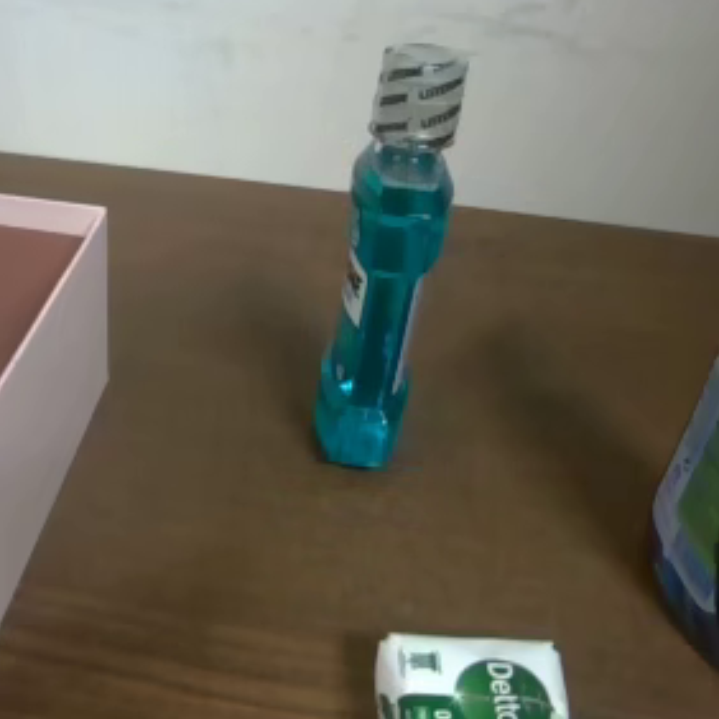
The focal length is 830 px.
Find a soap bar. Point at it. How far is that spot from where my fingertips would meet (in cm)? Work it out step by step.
Where the fingertips would meet: pixel (251, 568), depth ~ 9.5 cm
Soap bar: pixel (450, 679), depth ~ 24.1 cm
Ahead = object depth - fingertip depth = 24.1 - 9.5 = 14.6 cm
Right of the fingertips ~ 5.8 cm
Down from the fingertips ~ 8.7 cm
Distance = sqrt(ahead**2 + right**2 + down**2) = sqrt(14.6**2 + 5.8**2 + 8.7**2) = 18.0 cm
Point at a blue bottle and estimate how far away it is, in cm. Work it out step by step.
Location: (399, 177)
Opposite edges: (351, 249), (434, 262)
Size in pixels = sqrt((434 - 351)**2 + (262 - 249)**2) = 84 px
Actual size ~ 3.2 cm
Distance from the camera = focal length * actual size / size in pixels = 830 * 3.2 / 84 = 31.6 cm
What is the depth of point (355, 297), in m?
0.330
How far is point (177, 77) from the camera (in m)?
0.601
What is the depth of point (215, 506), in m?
0.336
